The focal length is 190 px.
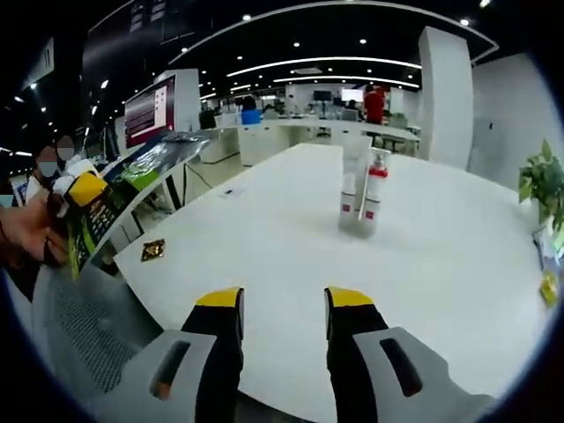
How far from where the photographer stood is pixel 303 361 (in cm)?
15.9

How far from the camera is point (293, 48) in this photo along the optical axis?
336.1 cm

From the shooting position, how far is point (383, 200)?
1.528 ft

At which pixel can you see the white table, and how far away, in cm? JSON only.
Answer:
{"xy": [292, 238], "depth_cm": 36.1}

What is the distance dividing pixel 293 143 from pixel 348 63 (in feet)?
12.663

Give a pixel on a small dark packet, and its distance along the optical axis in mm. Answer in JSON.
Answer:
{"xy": [153, 251], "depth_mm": 332}

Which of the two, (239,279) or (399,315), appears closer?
(399,315)

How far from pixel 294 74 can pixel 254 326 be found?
616.1 cm

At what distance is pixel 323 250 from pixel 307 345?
177 mm

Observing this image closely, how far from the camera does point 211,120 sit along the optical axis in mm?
3149

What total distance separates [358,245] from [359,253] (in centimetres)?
2.1

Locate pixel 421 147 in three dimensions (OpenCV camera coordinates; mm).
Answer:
(2082, -912, 2136)

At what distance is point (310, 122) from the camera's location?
2.609 meters

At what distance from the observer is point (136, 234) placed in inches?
52.90

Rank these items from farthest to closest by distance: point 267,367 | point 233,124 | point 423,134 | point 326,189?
point 233,124, point 423,134, point 326,189, point 267,367

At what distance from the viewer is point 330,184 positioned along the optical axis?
573mm

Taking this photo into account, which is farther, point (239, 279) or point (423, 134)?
point (423, 134)

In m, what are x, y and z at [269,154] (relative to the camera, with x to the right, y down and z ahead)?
(-0.227, -0.850, 2.883)

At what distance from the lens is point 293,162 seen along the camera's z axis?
0.801m

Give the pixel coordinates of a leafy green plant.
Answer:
(542,181)
